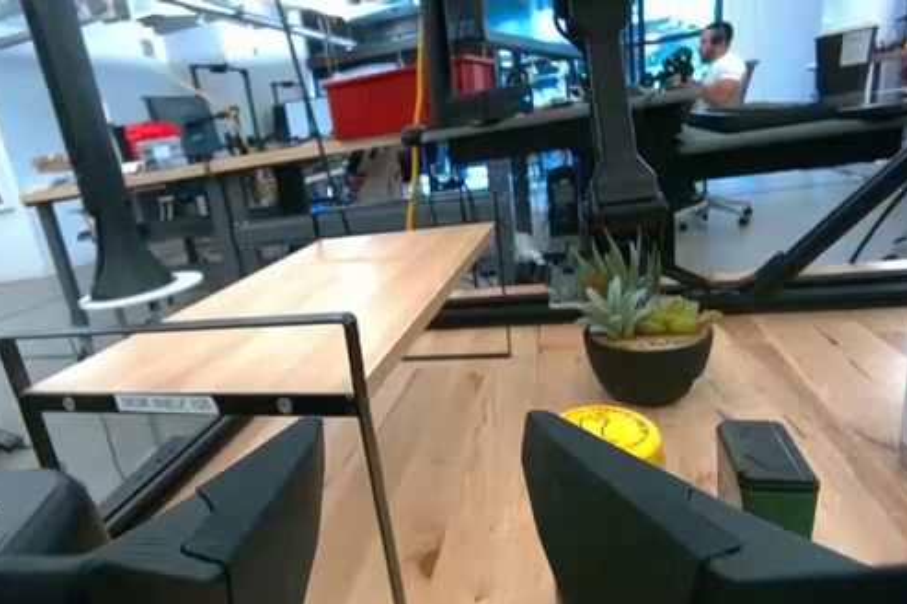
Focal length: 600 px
Suppose a robot drags the potted plant located at (648, 328) a little to the right. Relative to the image, is that toward the centre or away from the centre? Answer: Away from the centre.
Suppose the planner mirrors the frame horizontally. Which side, left or right, holds the yellow lid located at (622, 426)? Answer: Left.
With the camera's rightward direction counted as positive, is the sideways correction the gripper needs to line up with the yellow lid located at (622, 426) positive or negative? Answer: Positive.
